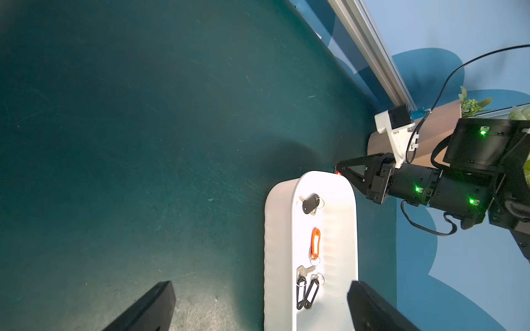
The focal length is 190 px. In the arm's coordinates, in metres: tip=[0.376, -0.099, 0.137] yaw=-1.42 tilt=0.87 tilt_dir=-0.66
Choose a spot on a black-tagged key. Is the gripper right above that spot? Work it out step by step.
Black-tagged key: at (311, 203)
Going straight down, the gripper lands at: (182, 236)
Error right in the picture: about 0.206 m
Error up in the picture: about 0.023 m
Picture right, in the arm's axes = (cos(yaw), sin(yaw)) = (cos(-1.42), sin(-1.42)) = (0.150, -0.989)
Picture up, in the arm's axes = (-sin(yaw), cos(yaw)) = (0.989, 0.150)
Move = error right * picture right + error up * picture up = 0.206 * (0.150, -0.989) + 0.023 * (0.989, 0.150) = (0.054, -0.200) m
Target = tip + move = (0.376, -0.099) + (0.054, -0.200) = (0.430, -0.299) m
Distance to move = sqrt(0.054^2 + (-0.200)^2) = 0.207 m
Lined up (within 0.02 m)? 0.207 >= 0.02, so no
